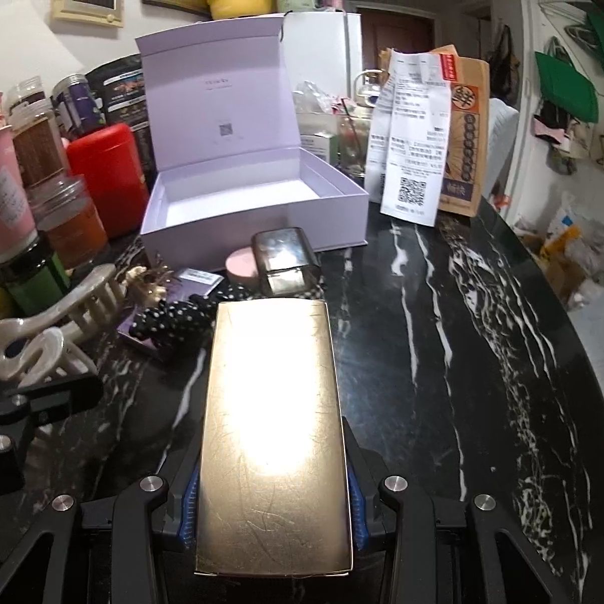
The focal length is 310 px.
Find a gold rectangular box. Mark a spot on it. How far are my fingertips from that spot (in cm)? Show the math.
Where the fingertips would meet: pixel (277, 427), depth ≈ 12.9 cm
Gold rectangular box: pixel (273, 514), depth ≈ 7.8 cm
Ahead = object depth - fingertip depth = 7.8 - 12.9 = -5.1 cm
Right of the fingertips ≈ -0.1 cm
Down from the fingertips ≈ 1.3 cm
Distance = √(ahead² + right² + down²) = √((-5.1)² + (-0.1)² + 1.3²) = 5.3 cm
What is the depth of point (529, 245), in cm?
142.9
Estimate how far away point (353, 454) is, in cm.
9.0
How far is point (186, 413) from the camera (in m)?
0.192
